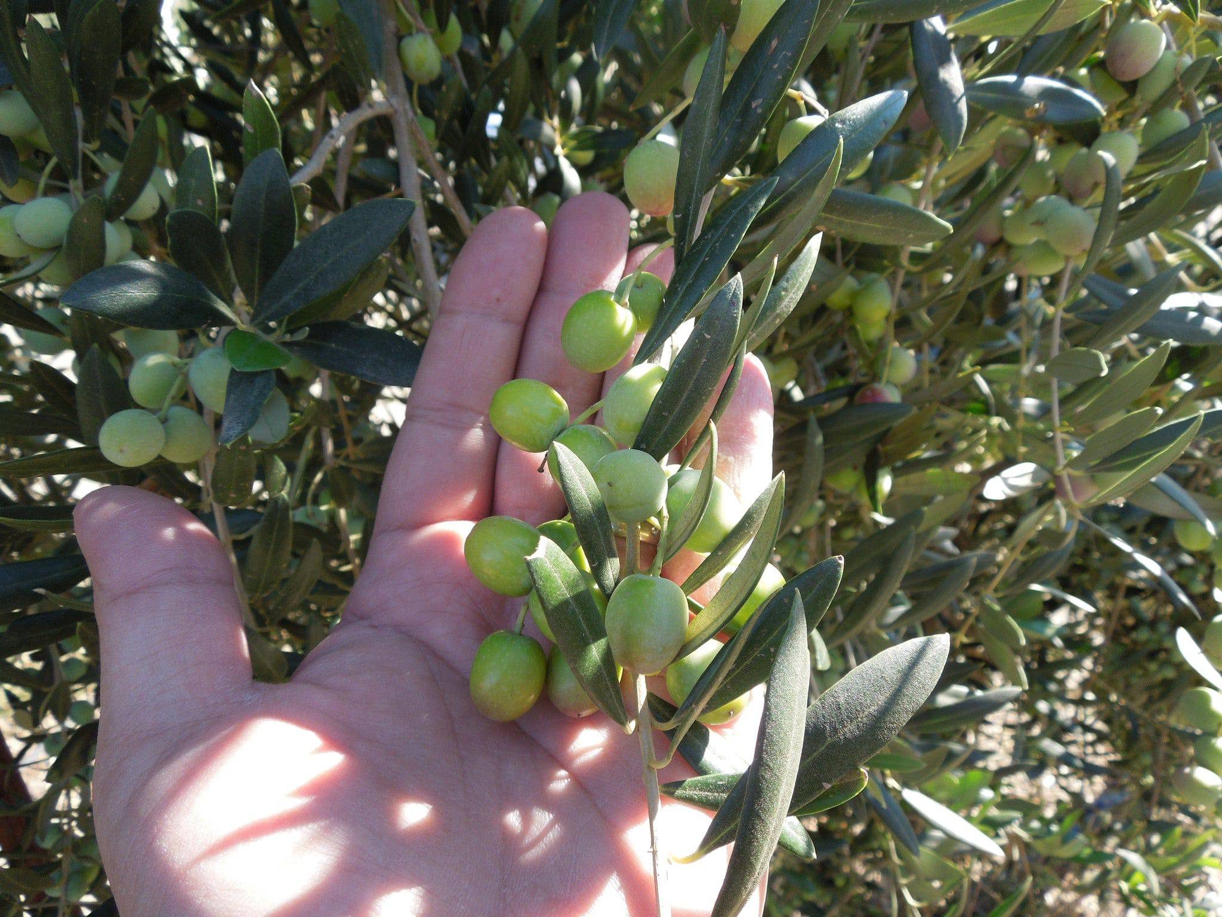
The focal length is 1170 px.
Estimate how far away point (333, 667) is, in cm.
31.6
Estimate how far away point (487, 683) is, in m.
0.281
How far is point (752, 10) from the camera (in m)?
0.277
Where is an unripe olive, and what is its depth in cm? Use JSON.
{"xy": [645, 622], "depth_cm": 23.1}
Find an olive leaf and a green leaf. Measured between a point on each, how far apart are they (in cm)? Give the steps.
Olive leaf: at (693, 373), depth ≈ 24.1 cm
Green leaf: at (852, 724), depth ≈ 22.1 cm
Offset in the image plane ≈ 7.4 cm
Depth offset = 24.1 - 22.1 = 2.0 cm
Distance = √(offset in the image plane² + depth offset²) = √(7.4² + 2.0²) = 7.7 cm
